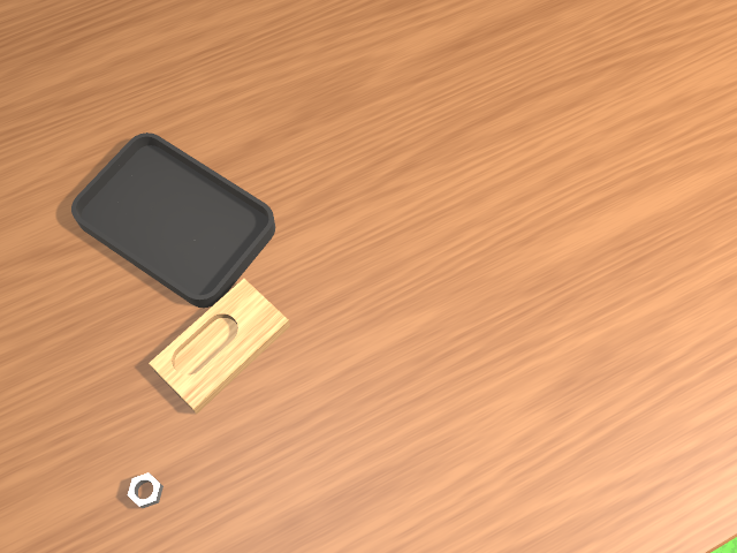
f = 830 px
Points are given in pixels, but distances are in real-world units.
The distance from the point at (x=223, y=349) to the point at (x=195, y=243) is 9.3 cm.
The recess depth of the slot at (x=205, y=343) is 0.8 cm.
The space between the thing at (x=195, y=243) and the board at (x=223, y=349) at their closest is 0.4 cm.
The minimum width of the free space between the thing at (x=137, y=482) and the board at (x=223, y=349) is 5.0 cm.
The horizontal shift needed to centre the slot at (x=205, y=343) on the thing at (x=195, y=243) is 10.8 cm.
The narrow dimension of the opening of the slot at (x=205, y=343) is 2.4 cm.
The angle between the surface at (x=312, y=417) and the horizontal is 0 degrees.
